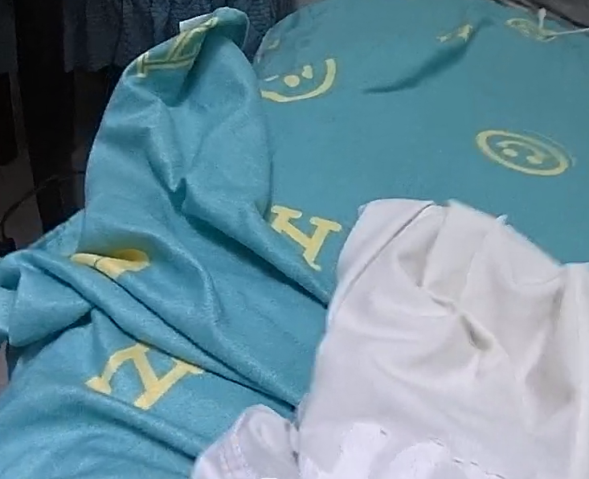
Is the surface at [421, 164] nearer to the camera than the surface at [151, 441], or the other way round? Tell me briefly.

The surface at [151, 441].

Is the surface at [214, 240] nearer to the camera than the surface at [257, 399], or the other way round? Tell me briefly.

The surface at [257, 399].

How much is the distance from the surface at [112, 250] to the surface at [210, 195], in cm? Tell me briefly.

Looks like 6.0 cm.

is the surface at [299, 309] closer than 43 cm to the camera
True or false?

True.

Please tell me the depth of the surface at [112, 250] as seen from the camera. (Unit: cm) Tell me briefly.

30.9 cm from the camera.

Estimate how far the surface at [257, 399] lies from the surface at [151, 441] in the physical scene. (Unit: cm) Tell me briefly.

Somewhere around 4.9 cm.

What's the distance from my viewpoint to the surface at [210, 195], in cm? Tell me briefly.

Maybe 32.8 cm.

